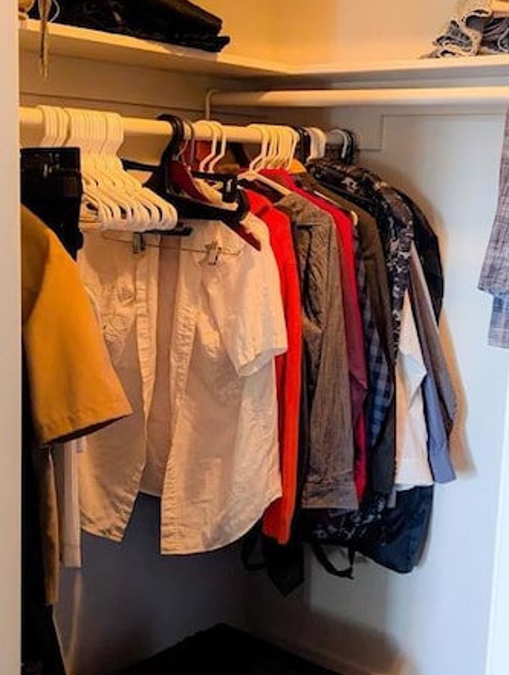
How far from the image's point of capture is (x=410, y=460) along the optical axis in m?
2.40

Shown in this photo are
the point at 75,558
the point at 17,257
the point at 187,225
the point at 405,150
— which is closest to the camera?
the point at 17,257

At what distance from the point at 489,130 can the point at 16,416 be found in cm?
149

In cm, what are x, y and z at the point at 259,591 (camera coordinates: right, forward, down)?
(1, 294, 75)

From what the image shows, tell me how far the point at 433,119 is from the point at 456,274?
1.25ft

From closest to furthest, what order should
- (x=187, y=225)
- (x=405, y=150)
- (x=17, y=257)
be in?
(x=17, y=257)
(x=187, y=225)
(x=405, y=150)

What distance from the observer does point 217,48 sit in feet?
7.17

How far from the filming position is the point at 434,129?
8.15ft

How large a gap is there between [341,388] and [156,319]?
445mm

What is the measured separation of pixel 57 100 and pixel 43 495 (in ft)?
3.14

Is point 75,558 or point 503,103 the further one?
point 503,103

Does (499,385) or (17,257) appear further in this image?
(499,385)

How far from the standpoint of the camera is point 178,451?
2197 millimetres

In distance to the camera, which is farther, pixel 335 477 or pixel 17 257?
pixel 335 477

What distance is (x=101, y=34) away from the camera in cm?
192

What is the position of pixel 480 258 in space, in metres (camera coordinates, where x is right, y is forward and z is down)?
(0.54, 2.46, -0.19)

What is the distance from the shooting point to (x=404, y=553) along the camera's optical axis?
2576 mm

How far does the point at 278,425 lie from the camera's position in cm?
223

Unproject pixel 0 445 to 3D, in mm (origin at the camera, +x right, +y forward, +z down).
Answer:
(-348, 1348, 148)

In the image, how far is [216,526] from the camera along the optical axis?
2.21 meters

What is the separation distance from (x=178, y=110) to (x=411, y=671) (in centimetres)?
159

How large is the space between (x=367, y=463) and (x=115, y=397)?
3.15ft

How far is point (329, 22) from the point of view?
2629mm
